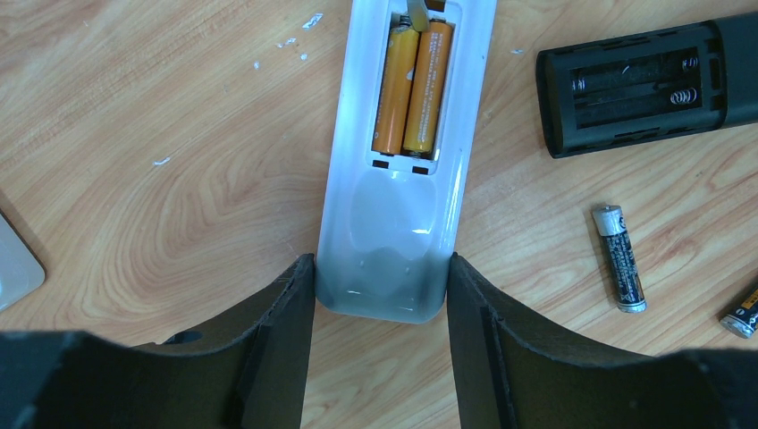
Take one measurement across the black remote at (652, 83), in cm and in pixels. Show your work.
True size ≈ 3.9 cm
Endpoints: (643, 33), (662, 138)
Size in pixels = √((662 - 643)² + (138 - 33)²) = 107 px
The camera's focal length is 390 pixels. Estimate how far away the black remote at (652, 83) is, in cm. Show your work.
Distance = focal length × true size / size in pixels = 390 × 3.9 / 107 = 14.2 cm
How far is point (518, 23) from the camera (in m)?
0.147
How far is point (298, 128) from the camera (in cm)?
14.8
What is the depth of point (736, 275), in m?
0.157
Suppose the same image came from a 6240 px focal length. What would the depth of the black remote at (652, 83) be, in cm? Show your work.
Distance = focal length × true size / size in pixels = 6240 × 3.9 / 107 = 227.4 cm
